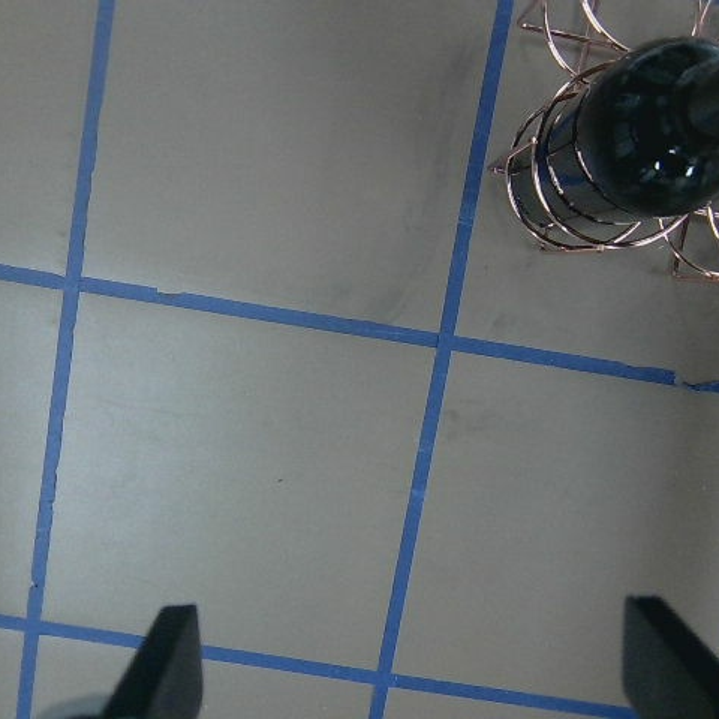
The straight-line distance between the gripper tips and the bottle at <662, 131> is 208 millimetres.
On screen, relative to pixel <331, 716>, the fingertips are higher.
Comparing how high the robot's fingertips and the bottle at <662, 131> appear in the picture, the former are lower.
